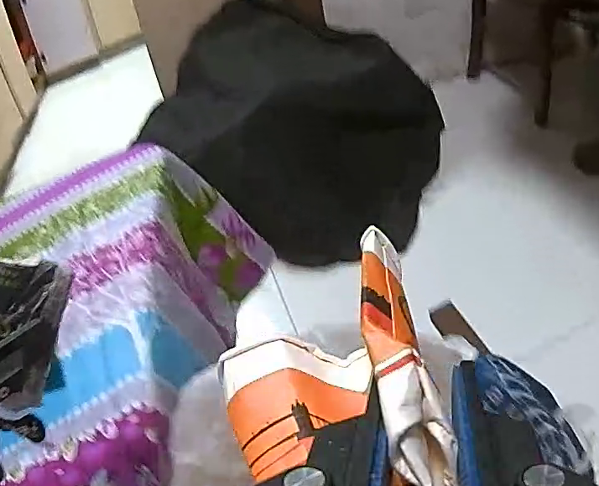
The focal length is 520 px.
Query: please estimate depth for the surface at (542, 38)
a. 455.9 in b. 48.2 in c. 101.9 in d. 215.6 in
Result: b. 48.2 in
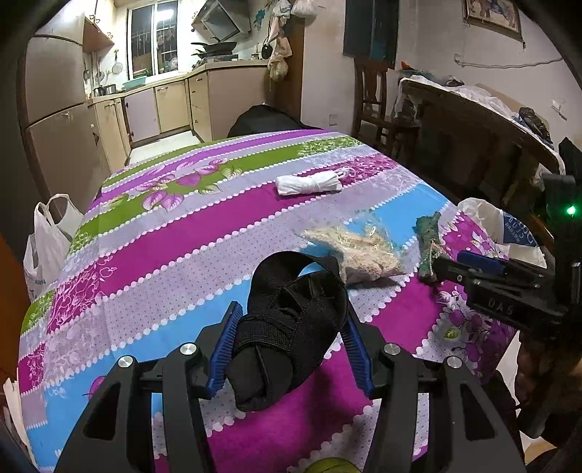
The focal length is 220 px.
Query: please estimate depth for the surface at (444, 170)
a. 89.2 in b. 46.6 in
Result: b. 46.6 in
